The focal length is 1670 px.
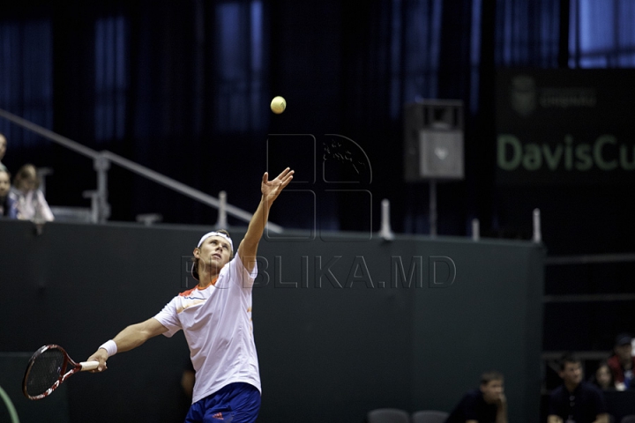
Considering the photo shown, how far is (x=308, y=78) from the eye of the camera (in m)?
24.9

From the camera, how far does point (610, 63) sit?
2331 cm

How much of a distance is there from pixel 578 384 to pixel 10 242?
5.09 meters

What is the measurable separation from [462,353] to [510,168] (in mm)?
5387

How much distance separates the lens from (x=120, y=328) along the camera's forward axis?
44.4ft

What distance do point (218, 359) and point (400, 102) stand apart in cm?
1575

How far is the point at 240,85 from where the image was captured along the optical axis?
25500 mm

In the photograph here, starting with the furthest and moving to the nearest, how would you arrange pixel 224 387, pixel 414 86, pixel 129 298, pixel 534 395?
1. pixel 414 86
2. pixel 534 395
3. pixel 129 298
4. pixel 224 387

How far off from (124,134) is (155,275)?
12.5 metres

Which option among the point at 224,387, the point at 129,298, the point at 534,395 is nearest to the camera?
the point at 224,387

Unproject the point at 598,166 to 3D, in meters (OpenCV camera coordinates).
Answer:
(3.59, -0.57, 21.27)

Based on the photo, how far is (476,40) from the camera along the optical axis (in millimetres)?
23797

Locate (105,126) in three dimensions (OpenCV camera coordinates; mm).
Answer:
(-3370, -1352, 26469)

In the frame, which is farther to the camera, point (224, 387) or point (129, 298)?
point (129, 298)

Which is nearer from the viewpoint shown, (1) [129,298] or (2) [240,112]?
(1) [129,298]

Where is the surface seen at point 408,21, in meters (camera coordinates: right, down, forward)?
(1.33, -2.78, 24.34)

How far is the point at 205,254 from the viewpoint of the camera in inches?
362

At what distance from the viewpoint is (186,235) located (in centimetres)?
1414

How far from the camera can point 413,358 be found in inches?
609

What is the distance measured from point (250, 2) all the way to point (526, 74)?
6.21 m

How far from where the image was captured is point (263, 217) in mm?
8242

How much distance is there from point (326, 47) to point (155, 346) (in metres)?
11.7

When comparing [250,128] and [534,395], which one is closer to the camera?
[534,395]
